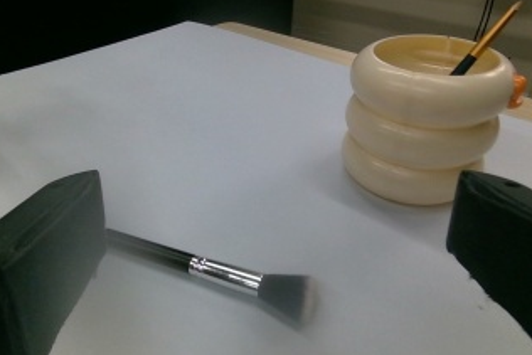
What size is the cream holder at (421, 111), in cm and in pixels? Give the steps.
Real span ≈ 12.8 cm
Edge pixels: (412, 204), (445, 37)
Span in the image = √((445 - 412)² + (204 - 37)²) = 170 px
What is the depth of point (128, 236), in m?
0.245
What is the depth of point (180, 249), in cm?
24.4
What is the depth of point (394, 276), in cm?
21.9
